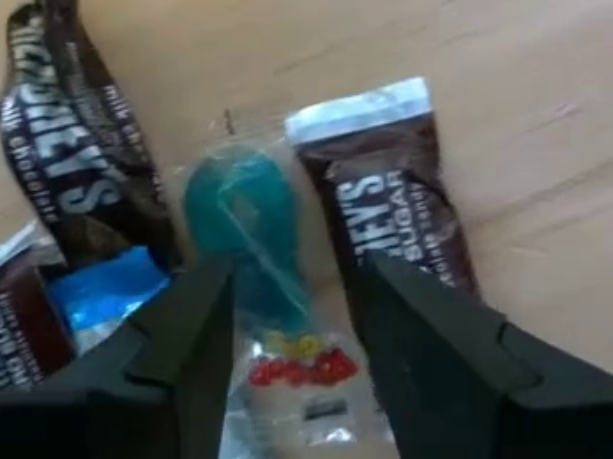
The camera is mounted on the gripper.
Say how far the tool tip is from the teal candy. -> 2.3 cm
